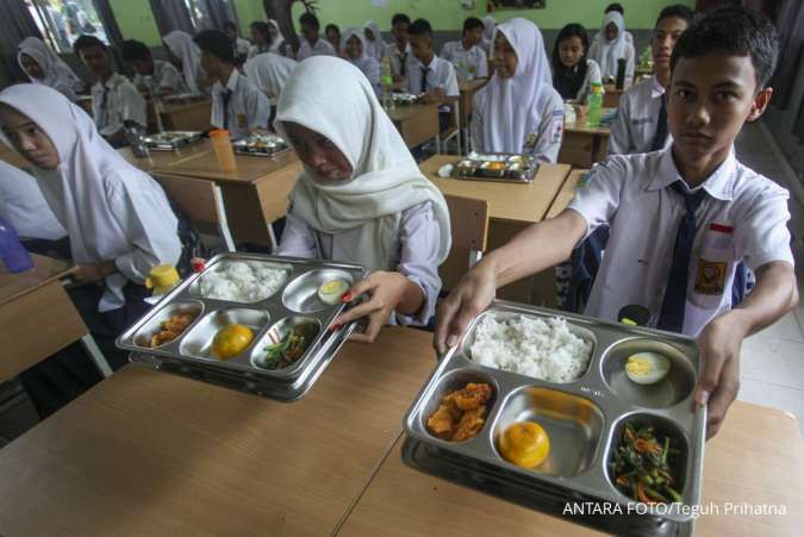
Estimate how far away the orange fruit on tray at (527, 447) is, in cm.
69.0
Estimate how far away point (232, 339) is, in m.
0.966
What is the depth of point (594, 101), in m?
3.059
